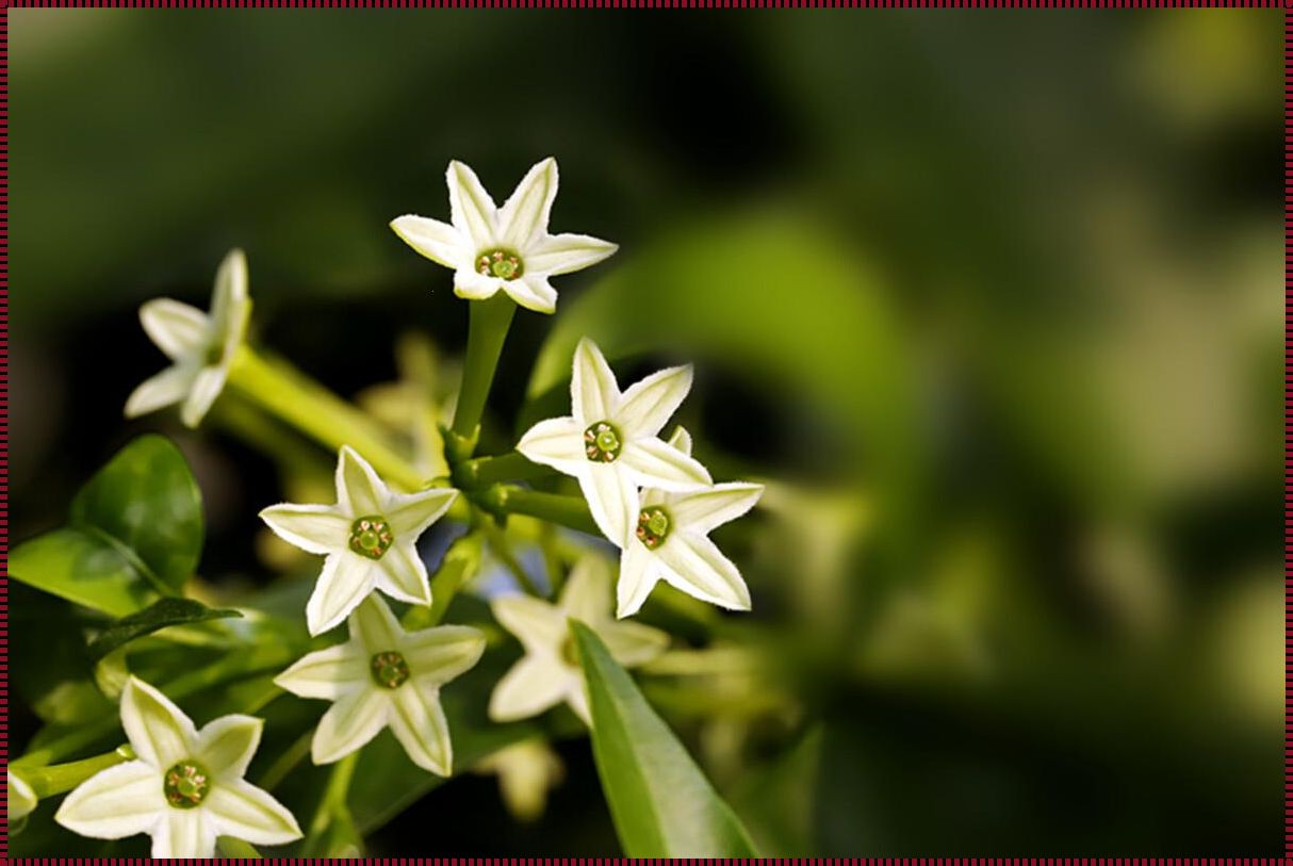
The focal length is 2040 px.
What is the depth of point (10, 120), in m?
0.170
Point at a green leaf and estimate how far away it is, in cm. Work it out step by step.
Location: (651, 770)
Edges: (570, 623), (702, 855)
Apparent span = √((702 - 570)² + (855 - 623)²) = 267 px
Real span ≈ 1.6 cm
Distance = focal length × real span / apparent span = 2040 × 1.6 / 267 = 12.2 cm
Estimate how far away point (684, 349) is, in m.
0.160
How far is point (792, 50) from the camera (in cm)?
17.7
